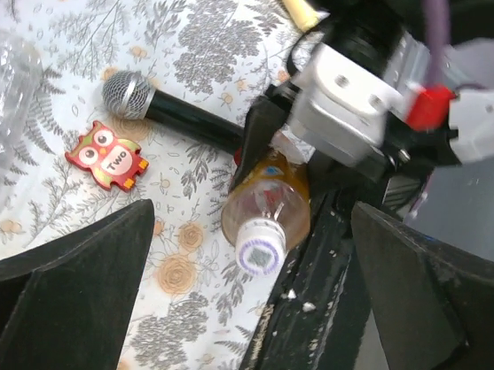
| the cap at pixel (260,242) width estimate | 2.9cm |
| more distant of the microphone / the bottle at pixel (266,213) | the microphone |
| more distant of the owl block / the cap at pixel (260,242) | the owl block |
